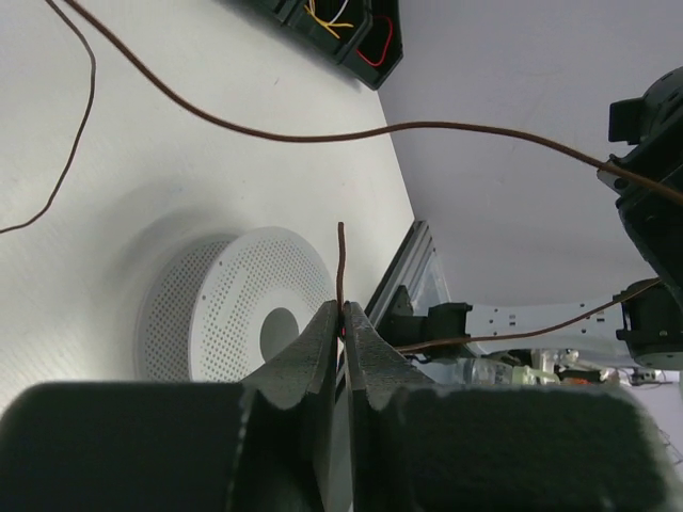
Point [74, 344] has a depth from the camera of 28.0 centimeters.
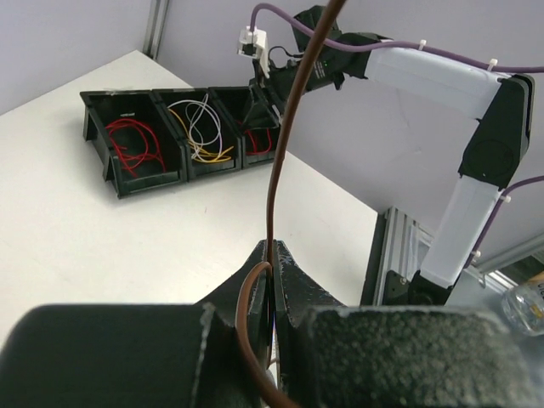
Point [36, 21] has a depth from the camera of 49.5 centimeters.
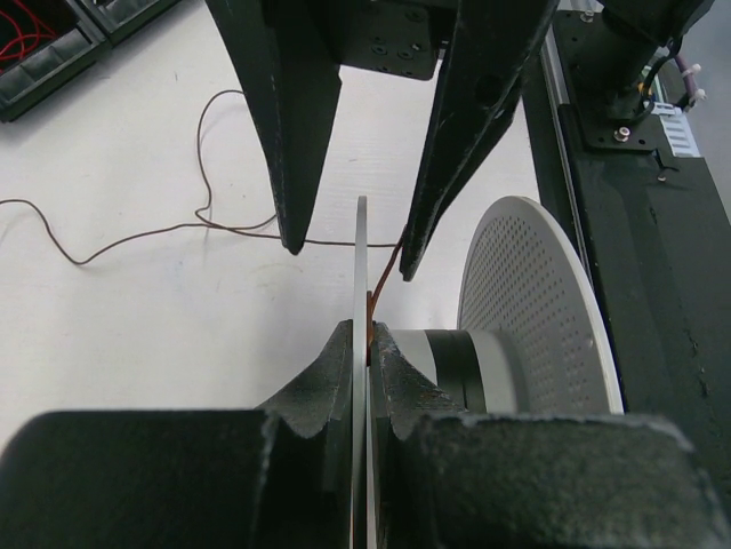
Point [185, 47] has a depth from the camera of 45.0 centimeters.
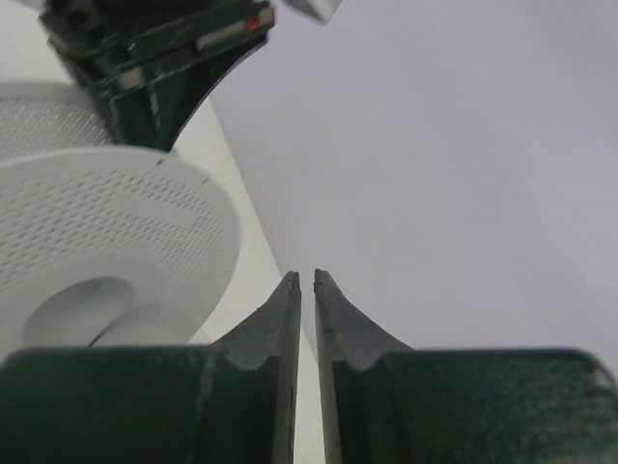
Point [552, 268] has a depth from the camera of 46.4 centimeters.
